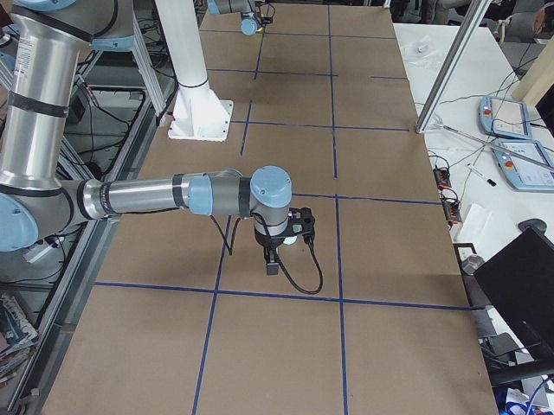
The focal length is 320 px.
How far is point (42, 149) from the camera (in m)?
0.579
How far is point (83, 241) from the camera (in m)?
1.944
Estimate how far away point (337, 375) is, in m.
0.888
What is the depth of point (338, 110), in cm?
153.4
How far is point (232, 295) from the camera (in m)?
1.016
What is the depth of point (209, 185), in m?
0.592
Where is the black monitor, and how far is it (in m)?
(520, 279), 0.822 m
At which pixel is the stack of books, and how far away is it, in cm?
(17, 335), 152.2 cm
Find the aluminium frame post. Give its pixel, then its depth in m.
(475, 15), 1.016 m
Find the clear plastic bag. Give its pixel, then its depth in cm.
(420, 53), 196.0 cm
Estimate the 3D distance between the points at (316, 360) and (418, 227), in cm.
59.2
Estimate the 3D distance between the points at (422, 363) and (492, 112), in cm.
135.5
